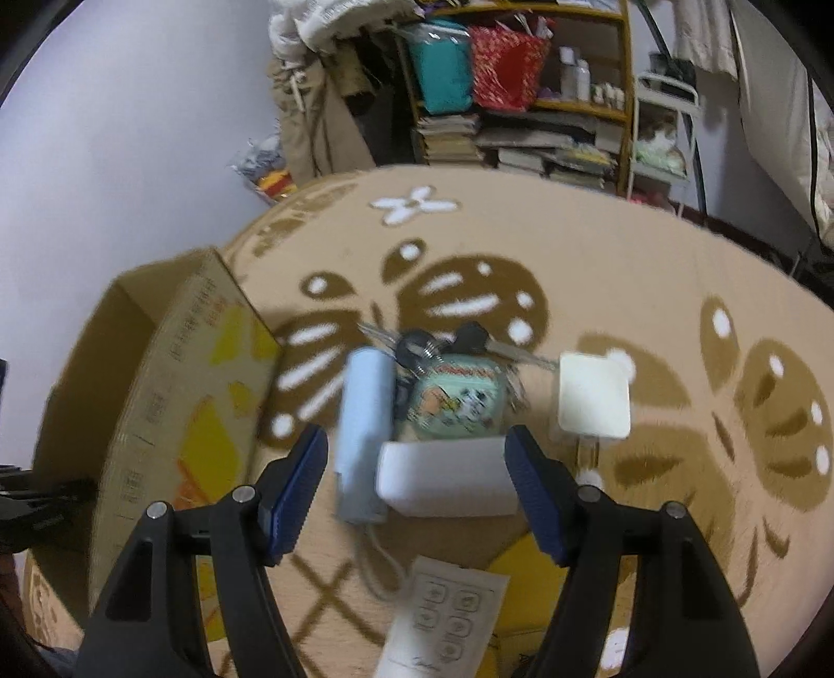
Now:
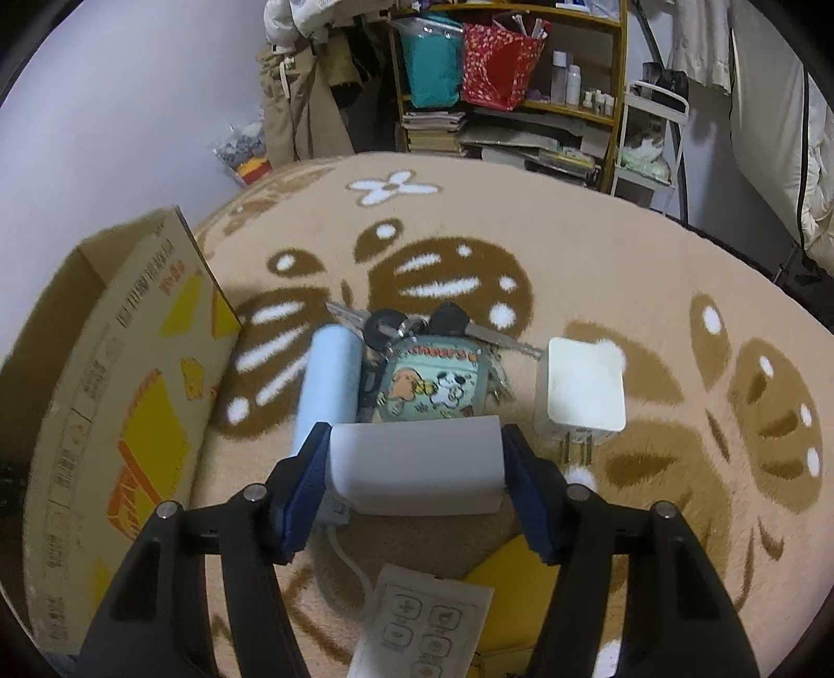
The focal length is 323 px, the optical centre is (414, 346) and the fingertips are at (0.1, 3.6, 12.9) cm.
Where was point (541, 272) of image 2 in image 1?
[555, 287]
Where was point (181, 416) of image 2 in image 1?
[231, 434]
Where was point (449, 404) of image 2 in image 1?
[471, 418]
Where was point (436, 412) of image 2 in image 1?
[460, 426]
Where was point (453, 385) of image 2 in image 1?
[475, 400]
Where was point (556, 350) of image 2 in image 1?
[567, 365]
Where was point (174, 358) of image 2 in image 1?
[222, 383]
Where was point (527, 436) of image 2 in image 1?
[540, 442]
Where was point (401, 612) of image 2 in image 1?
[430, 597]
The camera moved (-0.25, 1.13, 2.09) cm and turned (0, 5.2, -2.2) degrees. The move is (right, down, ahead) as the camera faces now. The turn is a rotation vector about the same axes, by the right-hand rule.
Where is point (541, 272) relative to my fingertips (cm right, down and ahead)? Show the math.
Same point in image 1: (555, 287)
Lens distortion: small
Corrected for the turn = (555, 287) rotated by (0, -5.2, 2.2) degrees = (523, 294)
Disparity in y = 294 − 272 = 22 px
Pixels from centre = 294 − 346 = -52 px
Depth = (focal length × move down − pixels from centre × move ahead) / disparity = (323 × 1.13 − (-52) × 2.09) / 22 = (364.99 − (-108.68)) / 22 = 473.67 / 22 = 21.5 cm
Right of the camera ≈ 9.1 cm
Down from the camera ≈ -5.3 cm
From the fingertips = (right, down, depth) − fingertips = (9.1, -5.3, 21.5) − (0.1, 3.6, 12.9) = (9.0, -8.9, 8.6) cm
If I closed now, would that point be between the fingertips? no
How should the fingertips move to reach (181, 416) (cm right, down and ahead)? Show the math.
Same point in image 1: (231, 434)
Lens distortion: too large to triangulate
Depth ≈ 14.2 cm
Right of the camera ≈ -13.0 cm
Down from the camera ≈ 3.9 cm
From the fingertips = (right, down, depth) − fingertips = (-13.0, 3.9, 14.2) − (0.1, 3.6, 12.9) = (-13.1, 0.3, 1.3) cm
If I closed now, would that point be between the fingertips? no
